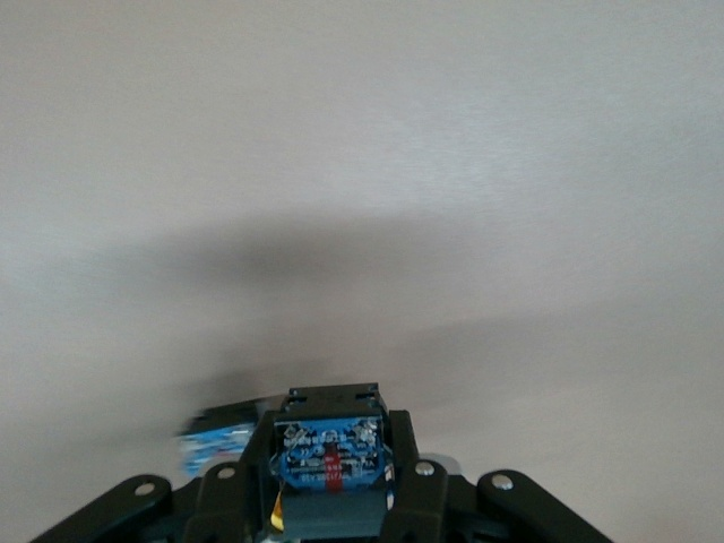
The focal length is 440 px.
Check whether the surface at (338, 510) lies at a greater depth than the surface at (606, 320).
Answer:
No
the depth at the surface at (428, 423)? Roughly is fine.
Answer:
22 cm
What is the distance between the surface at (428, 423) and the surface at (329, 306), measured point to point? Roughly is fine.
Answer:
8 cm
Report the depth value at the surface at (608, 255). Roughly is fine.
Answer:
21 cm
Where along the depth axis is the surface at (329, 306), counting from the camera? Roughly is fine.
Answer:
21 cm
